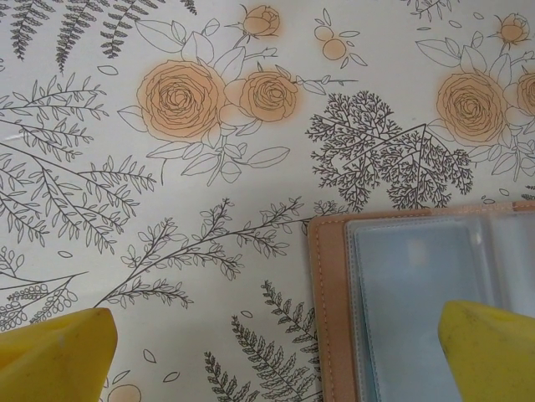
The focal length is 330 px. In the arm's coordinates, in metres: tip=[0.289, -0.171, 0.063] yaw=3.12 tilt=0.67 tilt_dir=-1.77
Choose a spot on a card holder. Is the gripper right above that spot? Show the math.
Card holder: pixel (417, 306)
Spot straight below the gripper: (260, 303)
Offset right in the image ≈ 0.071 m
Offset up in the image ≈ -0.003 m
Image right, in the arm's axes = (cos(yaw), sin(yaw)) = (cos(3.12), sin(3.12)) = (-1.000, 0.022)
Image up, in the arm's axes = (-sin(yaw), cos(yaw)) = (-0.022, -1.000)
Move = offset right × image right + offset up × image up = 0.071 × (-1.000, 0.022) + (-0.003) × (-0.022, -1.000) = (-0.071, 0.005) m
New position = tip + move = (0.289, -0.171) + (-0.071, 0.005) = (0.218, -0.166) m
Length of the move = √((-0.071)² + 0.005²) = 0.071 m
Lined up (within 0.02 m)? 0.071 ≥ 0.02, so no
